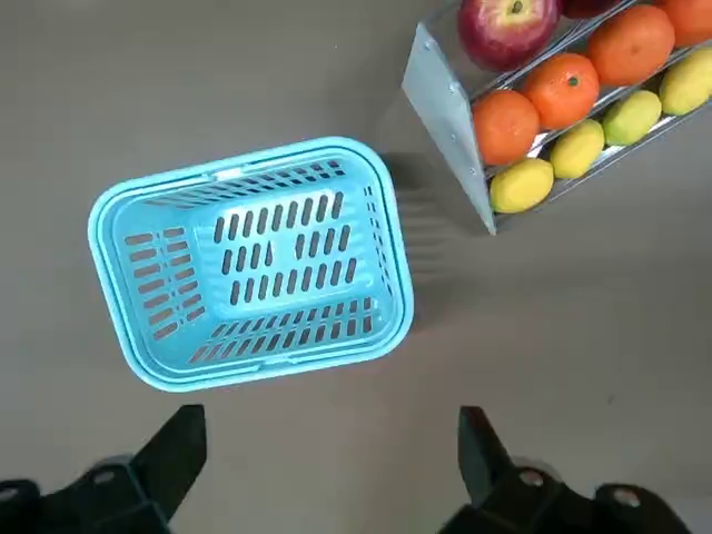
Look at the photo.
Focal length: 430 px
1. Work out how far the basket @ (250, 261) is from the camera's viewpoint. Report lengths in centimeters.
62.8 centimeters or so.
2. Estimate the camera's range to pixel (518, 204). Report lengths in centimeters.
Roughly 55.2 centimeters from the viewpoint.
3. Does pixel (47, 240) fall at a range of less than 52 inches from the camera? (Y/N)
Y
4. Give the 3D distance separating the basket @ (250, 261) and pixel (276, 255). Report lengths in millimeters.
Best guess: 39 millimeters.
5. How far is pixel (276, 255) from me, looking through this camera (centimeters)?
Maybe 62.5 centimeters.
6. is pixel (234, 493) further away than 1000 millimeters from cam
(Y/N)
N
